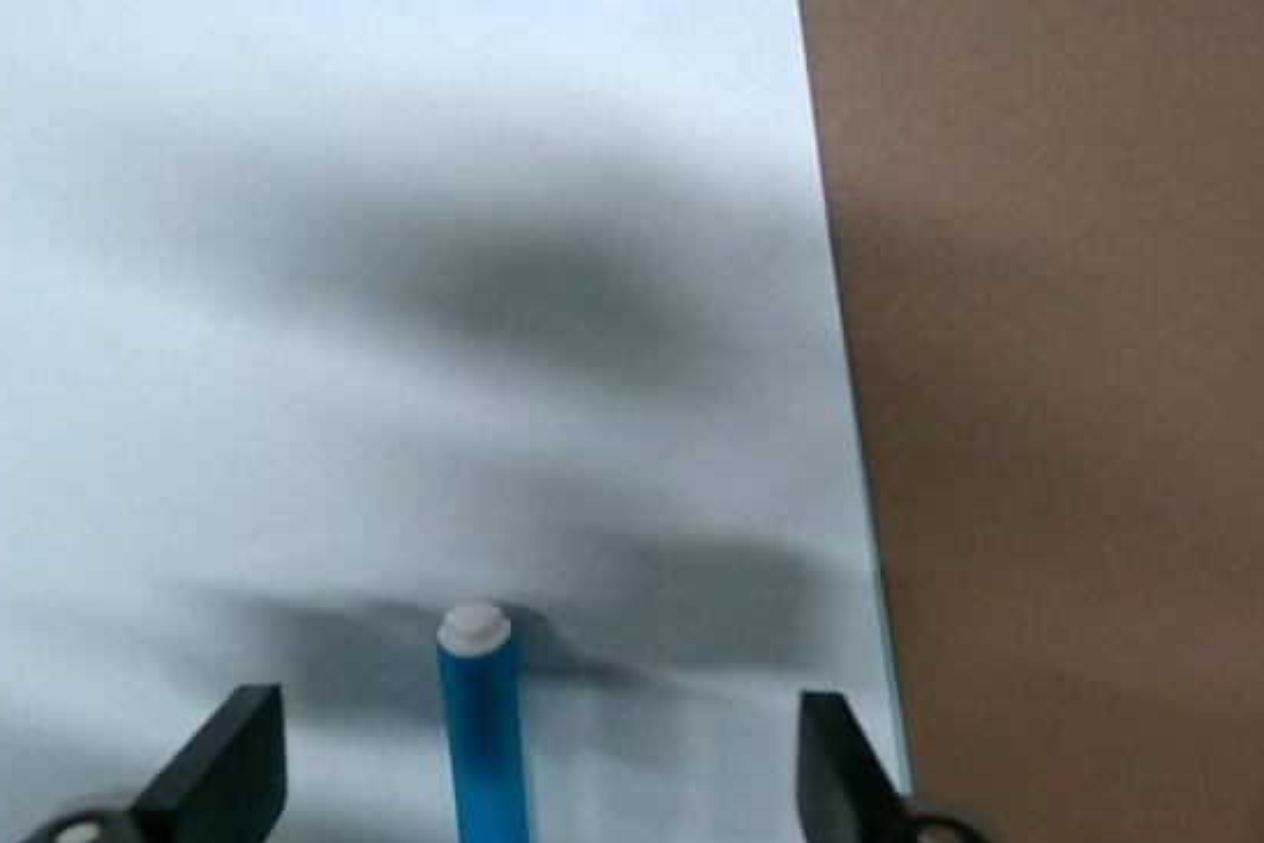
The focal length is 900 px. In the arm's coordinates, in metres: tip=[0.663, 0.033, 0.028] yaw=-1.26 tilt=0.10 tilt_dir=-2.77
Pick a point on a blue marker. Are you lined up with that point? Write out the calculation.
Blue marker: pixel (477, 645)
Where the gripper would land: (556, 638)
Error right in the image: about -0.015 m
Error up in the image: about 0.005 m
Image right, in the arm's axes = (cos(yaw), sin(yaw)) = (cos(-1.26), sin(-1.26)) = (0.306, -0.952)
Image up, in the arm's axes = (-sin(yaw), cos(yaw)) = (0.952, 0.306)
Move = error right * image right + error up * image up = -0.015 * (0.306, -0.952) + 0.005 * (0.952, 0.306) = (0.000, 0.016) m
Target = tip + move = (0.663, 0.033) + (0.000, 0.016) = (0.663, 0.049) m
Length of the move = sqrt(0.000^2 + 0.016^2) = 0.016 m
Lined up (within 0.02 m)? 0.016 < 0.02, so yes
